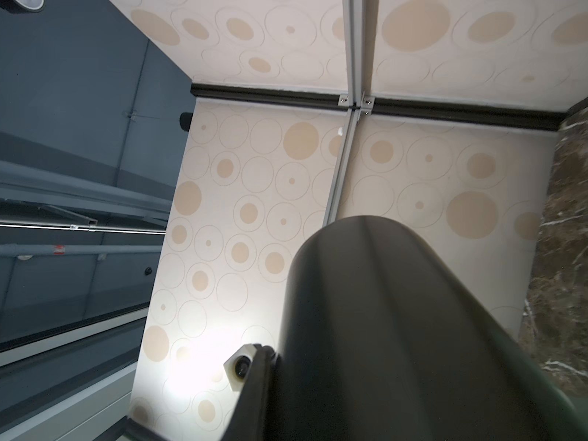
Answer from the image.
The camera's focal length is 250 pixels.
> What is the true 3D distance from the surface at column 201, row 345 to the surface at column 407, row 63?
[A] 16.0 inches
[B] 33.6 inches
B
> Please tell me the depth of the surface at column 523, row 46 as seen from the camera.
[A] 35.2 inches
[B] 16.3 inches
B
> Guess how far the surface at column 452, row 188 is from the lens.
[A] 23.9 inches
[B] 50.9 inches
A
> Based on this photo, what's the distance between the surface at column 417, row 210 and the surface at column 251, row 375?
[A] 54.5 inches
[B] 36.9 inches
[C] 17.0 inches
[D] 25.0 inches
D
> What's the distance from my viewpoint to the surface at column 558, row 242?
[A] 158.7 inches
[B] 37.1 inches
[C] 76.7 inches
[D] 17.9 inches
D
